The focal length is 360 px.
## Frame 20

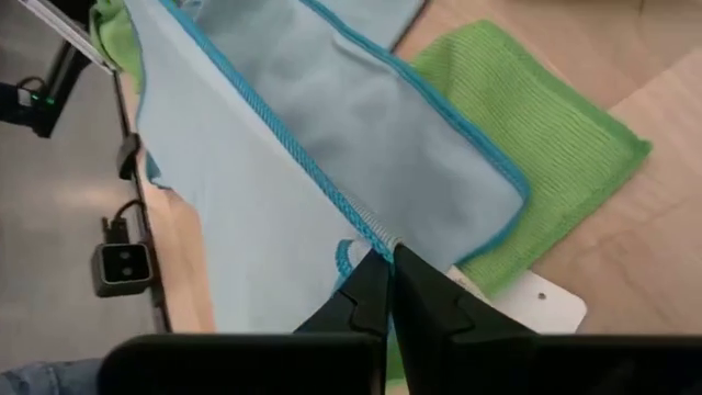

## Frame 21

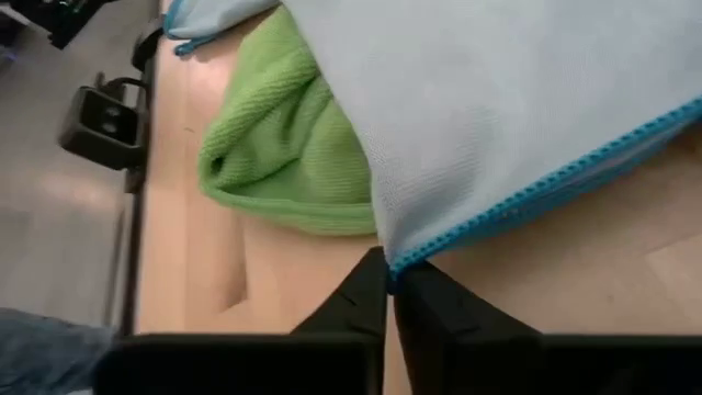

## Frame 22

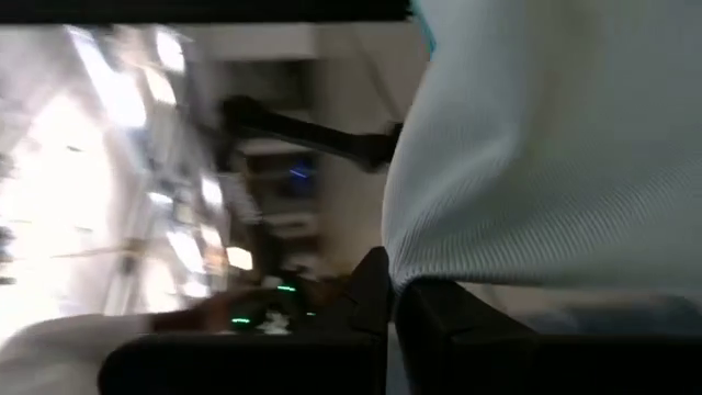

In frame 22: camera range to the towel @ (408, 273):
8.4 cm
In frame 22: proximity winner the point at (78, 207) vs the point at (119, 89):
the point at (78, 207)
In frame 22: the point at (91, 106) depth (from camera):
333.5 cm
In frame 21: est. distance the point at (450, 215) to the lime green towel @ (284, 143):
8.1 cm
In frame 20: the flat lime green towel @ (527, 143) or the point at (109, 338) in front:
the flat lime green towel @ (527, 143)
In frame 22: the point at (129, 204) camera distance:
352.2 cm
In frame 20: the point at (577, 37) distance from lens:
16.2 cm
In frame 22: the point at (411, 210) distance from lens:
9.4 cm
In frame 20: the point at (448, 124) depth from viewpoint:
18.6 cm
